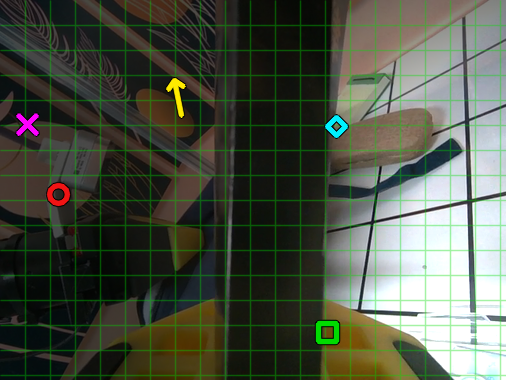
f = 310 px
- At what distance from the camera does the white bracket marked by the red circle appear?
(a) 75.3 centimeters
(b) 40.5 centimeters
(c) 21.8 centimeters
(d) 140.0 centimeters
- (c)
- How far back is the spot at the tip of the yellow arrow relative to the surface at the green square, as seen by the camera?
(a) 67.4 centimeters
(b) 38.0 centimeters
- (a)
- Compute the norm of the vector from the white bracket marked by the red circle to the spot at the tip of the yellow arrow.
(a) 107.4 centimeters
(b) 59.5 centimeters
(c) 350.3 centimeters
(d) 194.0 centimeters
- (b)
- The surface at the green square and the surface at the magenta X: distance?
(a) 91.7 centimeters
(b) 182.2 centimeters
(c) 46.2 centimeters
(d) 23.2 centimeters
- (a)
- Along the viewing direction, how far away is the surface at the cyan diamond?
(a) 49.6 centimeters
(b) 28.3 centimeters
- (a)
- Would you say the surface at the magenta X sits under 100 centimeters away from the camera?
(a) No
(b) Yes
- (b)
